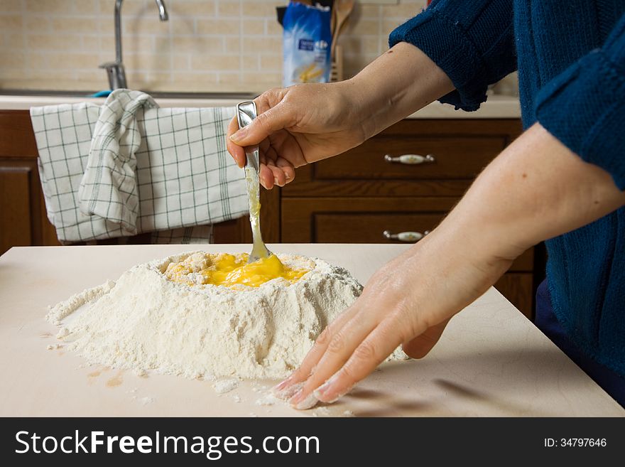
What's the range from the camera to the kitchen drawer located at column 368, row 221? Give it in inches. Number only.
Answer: 79.5
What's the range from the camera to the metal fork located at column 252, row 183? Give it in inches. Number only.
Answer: 47.8
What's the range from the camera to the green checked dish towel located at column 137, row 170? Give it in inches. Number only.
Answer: 73.5
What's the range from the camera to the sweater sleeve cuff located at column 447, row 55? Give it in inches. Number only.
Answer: 47.7
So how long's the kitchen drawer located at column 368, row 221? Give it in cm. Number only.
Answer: 50.1
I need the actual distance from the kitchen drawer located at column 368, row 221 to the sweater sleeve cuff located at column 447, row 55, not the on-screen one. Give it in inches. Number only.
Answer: 32.8
